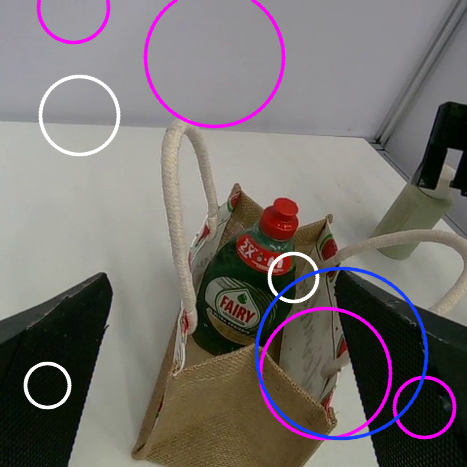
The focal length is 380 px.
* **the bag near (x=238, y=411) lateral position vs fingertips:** 0.4 inches to the right
